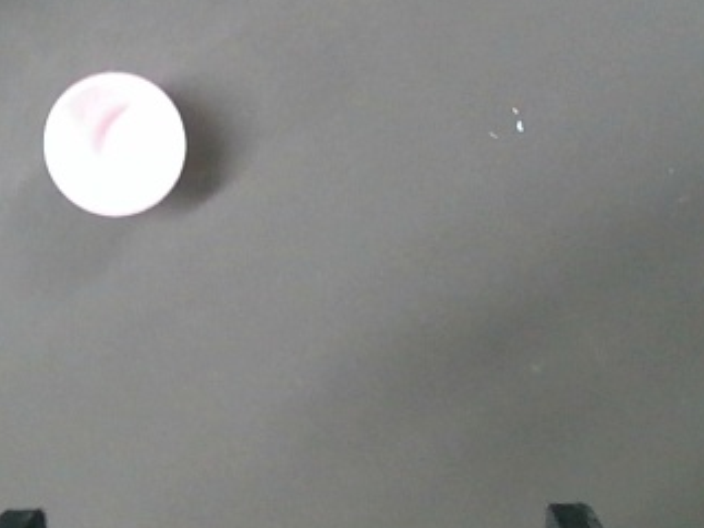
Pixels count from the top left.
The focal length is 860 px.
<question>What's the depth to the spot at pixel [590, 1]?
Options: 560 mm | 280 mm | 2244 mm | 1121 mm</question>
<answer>560 mm</answer>
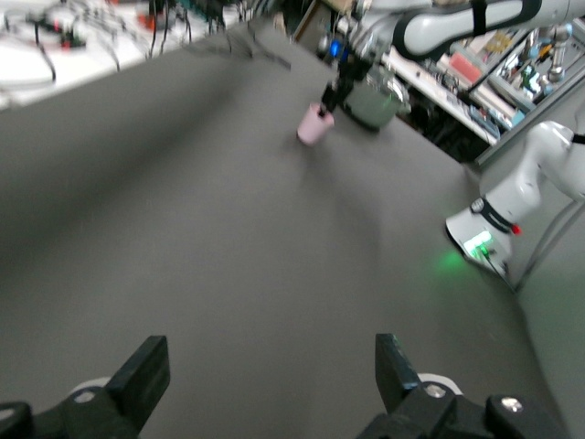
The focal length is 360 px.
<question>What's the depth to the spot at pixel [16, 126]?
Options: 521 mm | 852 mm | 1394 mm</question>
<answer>521 mm</answer>
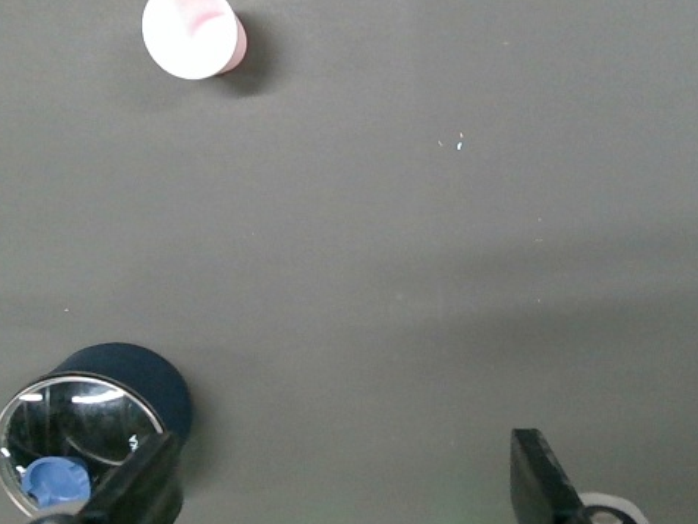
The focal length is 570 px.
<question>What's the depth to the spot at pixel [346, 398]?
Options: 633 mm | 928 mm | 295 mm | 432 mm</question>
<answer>633 mm</answer>
